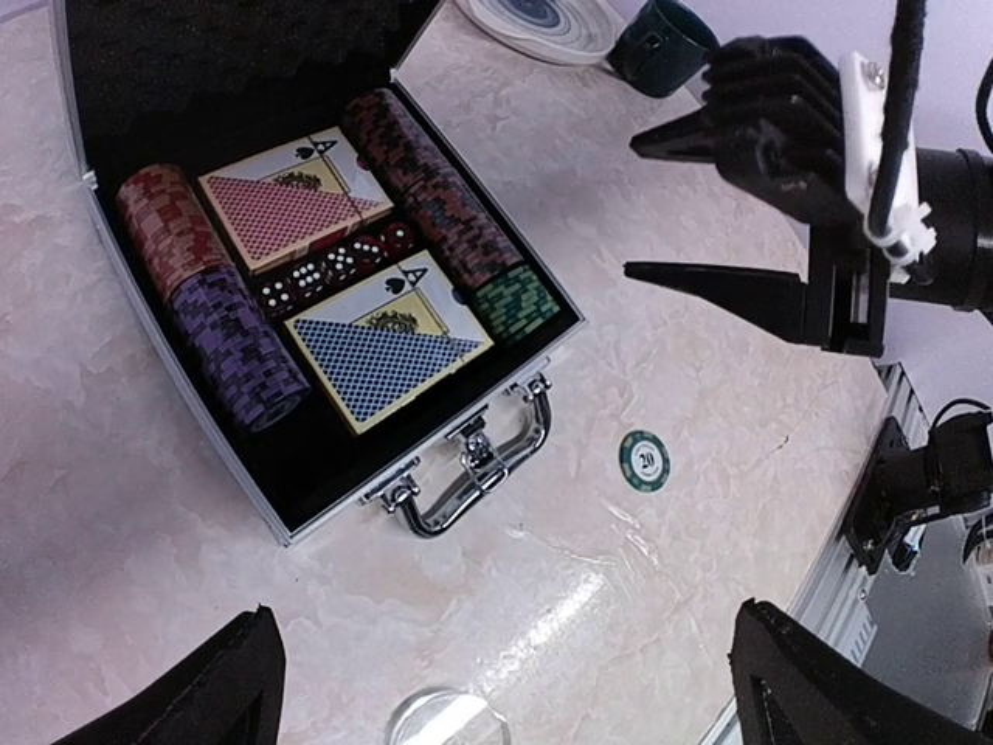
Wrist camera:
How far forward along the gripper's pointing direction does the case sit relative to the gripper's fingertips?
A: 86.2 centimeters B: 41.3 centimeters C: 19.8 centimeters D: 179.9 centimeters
C
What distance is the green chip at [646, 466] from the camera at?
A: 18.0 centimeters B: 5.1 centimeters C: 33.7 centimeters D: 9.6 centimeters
C
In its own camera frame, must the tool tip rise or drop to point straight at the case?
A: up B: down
A
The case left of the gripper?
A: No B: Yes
B
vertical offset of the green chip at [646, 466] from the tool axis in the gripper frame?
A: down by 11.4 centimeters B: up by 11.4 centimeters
A
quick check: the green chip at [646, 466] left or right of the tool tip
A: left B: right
B
